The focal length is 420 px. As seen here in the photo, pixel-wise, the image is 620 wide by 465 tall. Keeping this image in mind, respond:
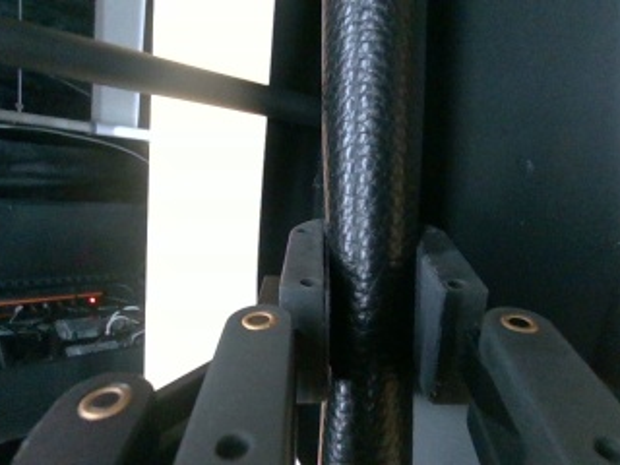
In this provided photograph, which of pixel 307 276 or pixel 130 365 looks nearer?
pixel 307 276

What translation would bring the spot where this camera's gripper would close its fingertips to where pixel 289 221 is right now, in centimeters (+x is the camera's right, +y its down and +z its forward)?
(-2.2, -1.2, 7.1)

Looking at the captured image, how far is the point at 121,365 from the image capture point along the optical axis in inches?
54.73

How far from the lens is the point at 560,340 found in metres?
0.07

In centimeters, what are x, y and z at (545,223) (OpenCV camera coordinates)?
(7.1, -0.3, 12.3)

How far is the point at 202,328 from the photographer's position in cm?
29.6

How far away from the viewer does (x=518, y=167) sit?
0.422 ft

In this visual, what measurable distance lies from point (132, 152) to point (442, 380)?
1702 millimetres

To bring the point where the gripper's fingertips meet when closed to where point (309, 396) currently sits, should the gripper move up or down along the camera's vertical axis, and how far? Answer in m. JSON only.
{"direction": "down", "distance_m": 0.025}

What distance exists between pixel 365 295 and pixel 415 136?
3.7 centimetres

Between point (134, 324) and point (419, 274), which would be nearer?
point (419, 274)

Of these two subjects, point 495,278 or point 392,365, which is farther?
point 495,278

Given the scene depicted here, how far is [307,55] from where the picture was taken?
0.17 metres

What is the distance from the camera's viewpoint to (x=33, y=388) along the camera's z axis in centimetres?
127.7

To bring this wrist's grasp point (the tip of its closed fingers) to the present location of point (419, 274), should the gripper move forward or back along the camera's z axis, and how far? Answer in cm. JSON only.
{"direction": "back", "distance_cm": 2.3}

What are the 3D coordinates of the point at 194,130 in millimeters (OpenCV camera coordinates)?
(-79, -70, 291)

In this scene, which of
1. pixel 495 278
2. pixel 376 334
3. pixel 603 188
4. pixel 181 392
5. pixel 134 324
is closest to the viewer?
pixel 181 392

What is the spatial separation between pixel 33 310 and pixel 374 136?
6.016ft

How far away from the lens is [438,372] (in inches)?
3.12

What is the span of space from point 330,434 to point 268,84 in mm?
128

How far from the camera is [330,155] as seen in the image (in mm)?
97

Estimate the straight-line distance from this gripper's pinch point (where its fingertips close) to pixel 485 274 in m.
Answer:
0.05

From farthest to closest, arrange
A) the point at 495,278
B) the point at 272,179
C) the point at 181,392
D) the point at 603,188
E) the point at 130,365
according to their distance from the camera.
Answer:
1. the point at 130,365
2. the point at 272,179
3. the point at 495,278
4. the point at 603,188
5. the point at 181,392

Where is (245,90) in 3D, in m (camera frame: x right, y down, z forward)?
(-0.023, -0.050, 0.148)

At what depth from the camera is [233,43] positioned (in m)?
0.25

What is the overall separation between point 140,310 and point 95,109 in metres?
0.76

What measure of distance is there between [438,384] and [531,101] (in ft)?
0.30
